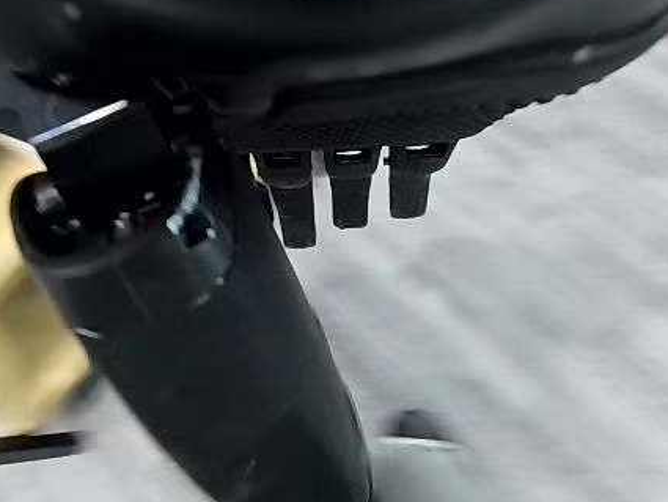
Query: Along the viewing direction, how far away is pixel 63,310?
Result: 6.5 cm
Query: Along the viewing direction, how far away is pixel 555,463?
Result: 52.0 cm
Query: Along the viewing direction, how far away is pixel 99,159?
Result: 5.9 cm
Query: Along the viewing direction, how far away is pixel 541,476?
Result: 51.9 cm
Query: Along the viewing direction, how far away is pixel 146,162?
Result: 6.1 cm
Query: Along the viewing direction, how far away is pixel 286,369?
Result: 9.1 cm
